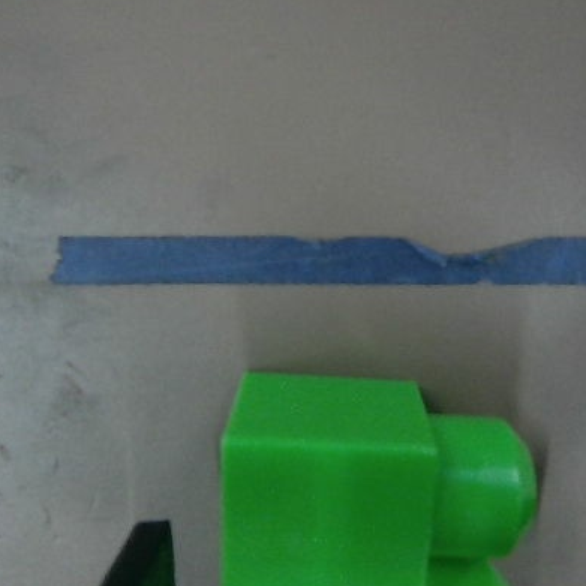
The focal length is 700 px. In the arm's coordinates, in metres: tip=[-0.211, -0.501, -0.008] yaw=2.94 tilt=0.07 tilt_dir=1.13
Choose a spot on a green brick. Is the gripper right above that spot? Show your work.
Green brick: pixel (342, 510)
Where the gripper would land: (381, 534)
Gap right in the image ≈ -0.009 m
Gap up in the image ≈ 0.025 m
Image right, in the arm's axes = (cos(yaw), sin(yaw)) = (cos(2.94), sin(2.94)) = (-0.980, 0.200)
Image up, in the arm's axes = (-sin(yaw), cos(yaw)) = (-0.200, -0.980)
Move = gap right · image right + gap up · image up = -0.009 · (-0.980, 0.200) + 0.025 · (-0.200, -0.980) = (0.004, -0.026) m
New position = tip + move = (-0.211, -0.501) + (0.004, -0.026) = (-0.207, -0.527) m
Length of the move = √(0.004² + (-0.026)²) = 0.026 m
Lined up (within 0.02 m)? 0.026 ≥ 0.02, so no
